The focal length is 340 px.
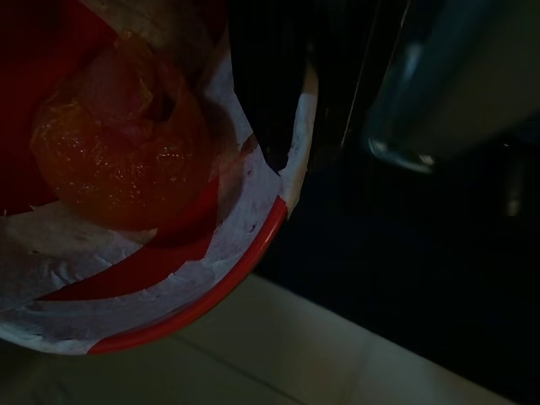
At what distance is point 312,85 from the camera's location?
0.06 metres

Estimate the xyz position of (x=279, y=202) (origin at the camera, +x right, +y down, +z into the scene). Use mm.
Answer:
(2, -1, 74)

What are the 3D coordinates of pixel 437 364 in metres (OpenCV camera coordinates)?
(0.264, 0.246, 0.524)

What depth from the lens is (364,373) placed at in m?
0.55

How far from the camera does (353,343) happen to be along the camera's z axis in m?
0.55

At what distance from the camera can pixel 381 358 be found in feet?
1.77

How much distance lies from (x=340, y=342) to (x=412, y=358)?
11.4cm

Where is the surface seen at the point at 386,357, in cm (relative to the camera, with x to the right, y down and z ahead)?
(18.7, 24.2, 54.0)

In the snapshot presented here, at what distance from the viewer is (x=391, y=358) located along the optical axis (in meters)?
0.54

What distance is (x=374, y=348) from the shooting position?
0.54m

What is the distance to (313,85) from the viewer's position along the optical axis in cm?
6.3

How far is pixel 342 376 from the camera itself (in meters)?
0.55

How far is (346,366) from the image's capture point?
1.811 feet
